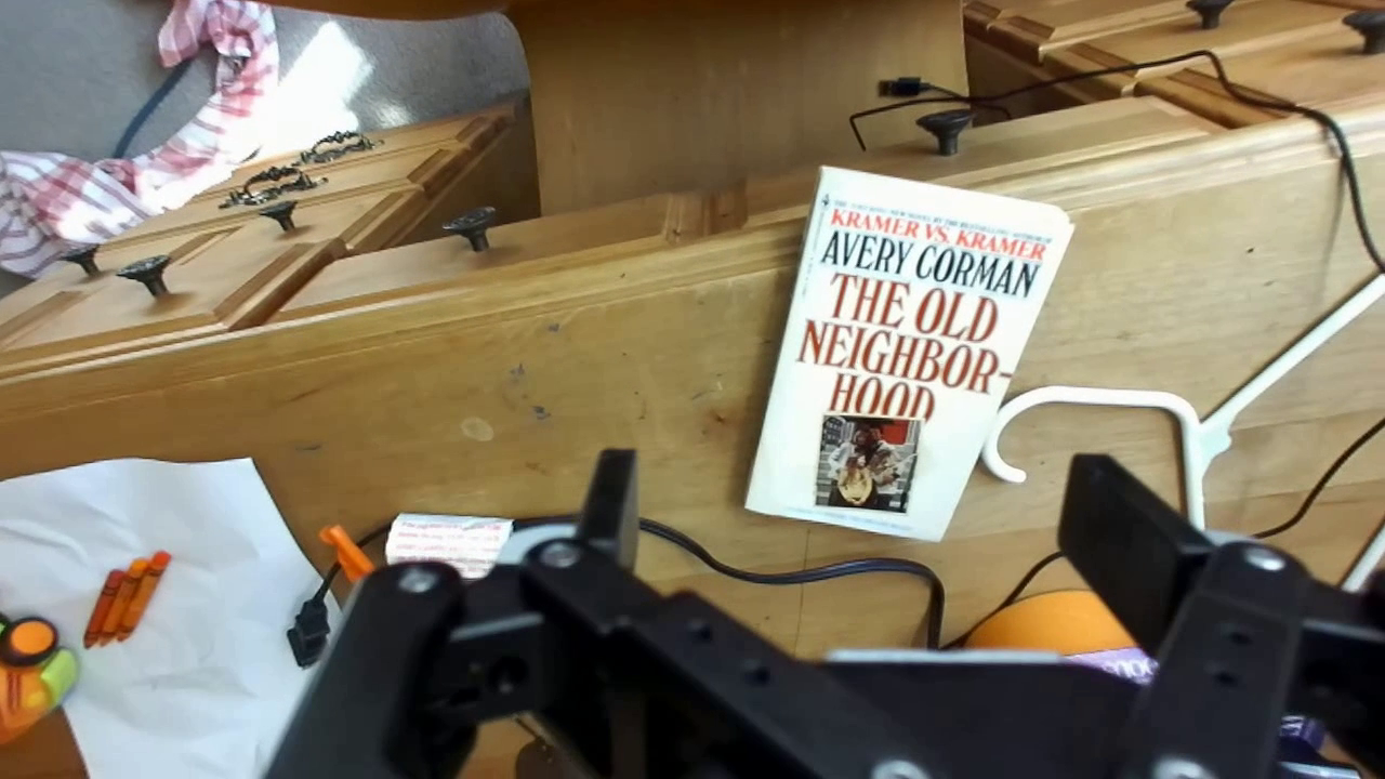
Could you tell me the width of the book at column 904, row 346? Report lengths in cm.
10.6
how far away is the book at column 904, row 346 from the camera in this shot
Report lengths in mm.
360
